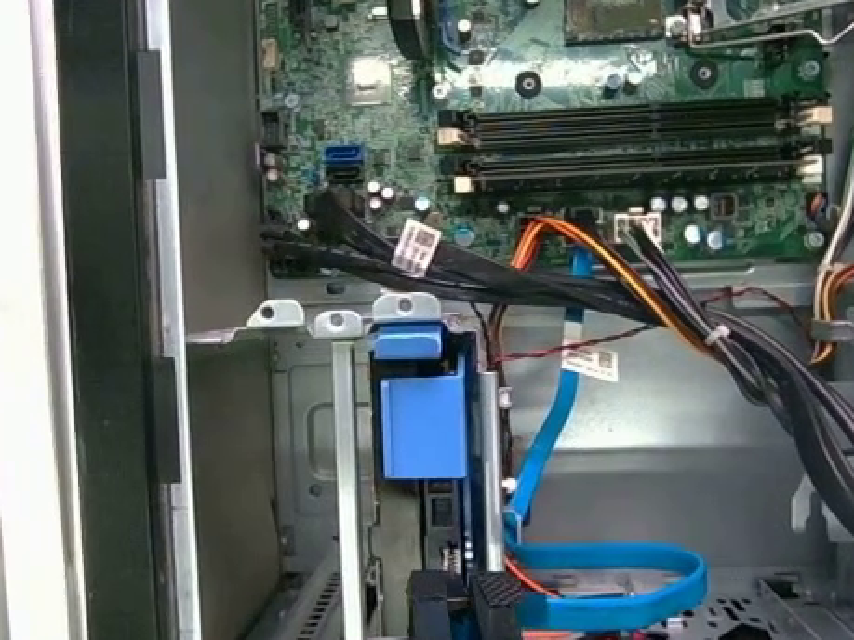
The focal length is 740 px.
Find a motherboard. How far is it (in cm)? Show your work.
Pixel: (484, 62)
Edge pixels: (259, 65), (825, 65)
Span in the image = 825 − 259 = 566 px
Actual span ≈ 24.5 cm
Distance = focal length × actual span / span in the image = 740 × 24.5 / 566 = 32.0 cm
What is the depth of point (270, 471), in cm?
33.7
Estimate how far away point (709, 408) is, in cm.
33.9
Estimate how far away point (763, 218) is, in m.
0.317
